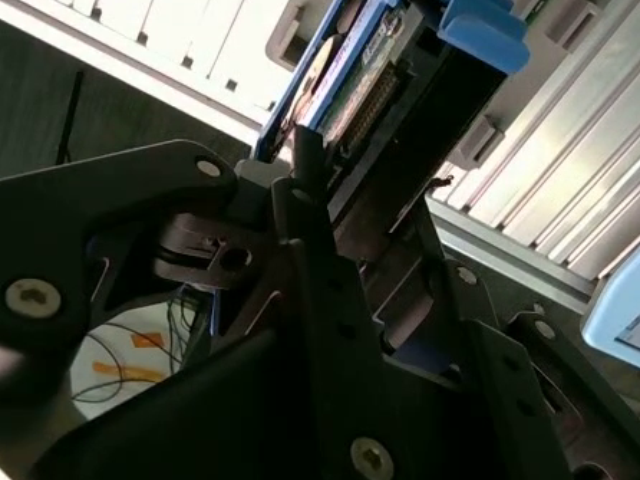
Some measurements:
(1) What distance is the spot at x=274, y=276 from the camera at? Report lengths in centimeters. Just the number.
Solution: 10.1
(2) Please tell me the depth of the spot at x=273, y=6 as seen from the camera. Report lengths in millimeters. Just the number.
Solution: 433
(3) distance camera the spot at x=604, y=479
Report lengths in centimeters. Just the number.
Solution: 10.1
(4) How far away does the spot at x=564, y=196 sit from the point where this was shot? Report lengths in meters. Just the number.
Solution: 0.513
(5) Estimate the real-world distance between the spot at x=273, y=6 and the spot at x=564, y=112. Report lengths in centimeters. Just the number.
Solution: 25.3
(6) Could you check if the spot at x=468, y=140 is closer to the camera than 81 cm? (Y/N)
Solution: Y
